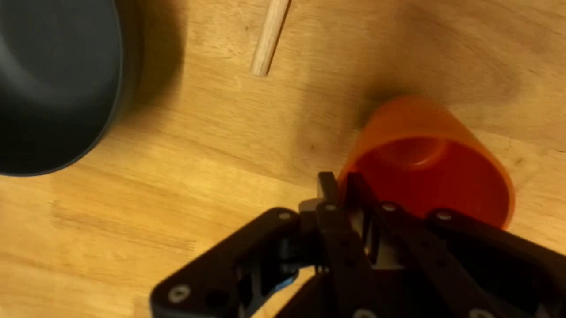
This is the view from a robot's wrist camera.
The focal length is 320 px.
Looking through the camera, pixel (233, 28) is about 221 mm away.
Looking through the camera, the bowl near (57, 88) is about 247 mm away.
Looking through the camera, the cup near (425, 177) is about 218 mm away.
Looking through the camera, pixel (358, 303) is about 72 mm away.
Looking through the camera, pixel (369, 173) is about 223 mm away.
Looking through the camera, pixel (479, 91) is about 217 mm away.
